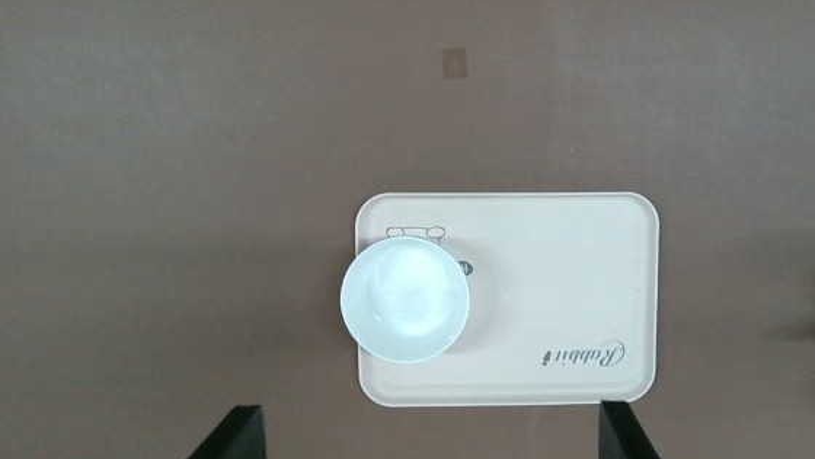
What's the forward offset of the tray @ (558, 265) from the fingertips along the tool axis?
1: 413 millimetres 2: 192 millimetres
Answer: 1
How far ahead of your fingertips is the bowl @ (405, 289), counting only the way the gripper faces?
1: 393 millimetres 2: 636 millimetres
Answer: 1
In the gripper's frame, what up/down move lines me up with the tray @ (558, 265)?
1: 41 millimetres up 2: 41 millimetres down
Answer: 2
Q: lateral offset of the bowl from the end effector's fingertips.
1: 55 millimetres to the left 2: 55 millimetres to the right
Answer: 1
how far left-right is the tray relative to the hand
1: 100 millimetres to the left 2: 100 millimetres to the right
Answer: 2
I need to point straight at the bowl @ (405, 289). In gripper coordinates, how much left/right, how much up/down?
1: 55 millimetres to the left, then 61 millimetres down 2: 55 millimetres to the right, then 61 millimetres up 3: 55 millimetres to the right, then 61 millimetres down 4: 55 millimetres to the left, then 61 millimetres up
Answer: 1
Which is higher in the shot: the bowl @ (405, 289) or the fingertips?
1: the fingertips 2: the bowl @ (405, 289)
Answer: 2
